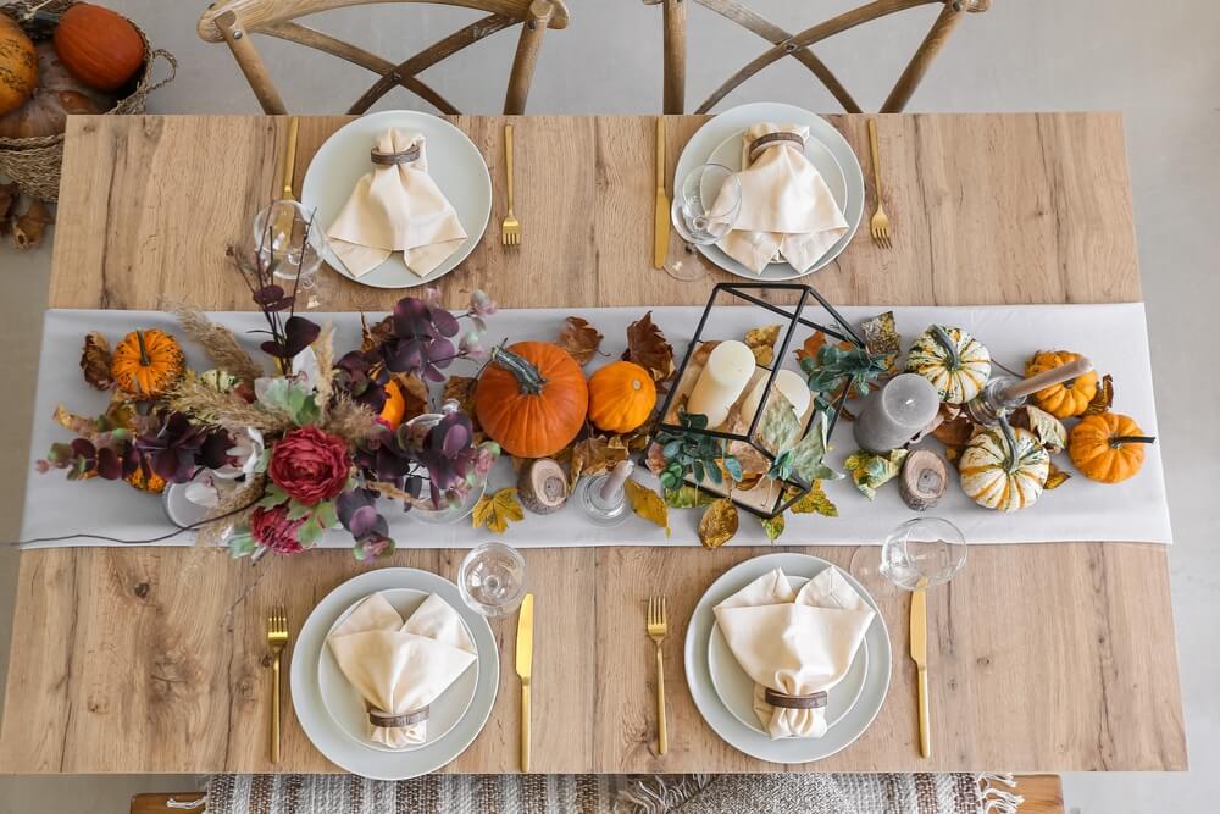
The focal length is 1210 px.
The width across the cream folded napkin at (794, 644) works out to 0.20m.
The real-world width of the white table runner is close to 0.31m.
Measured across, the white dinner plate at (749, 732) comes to 0.27m.
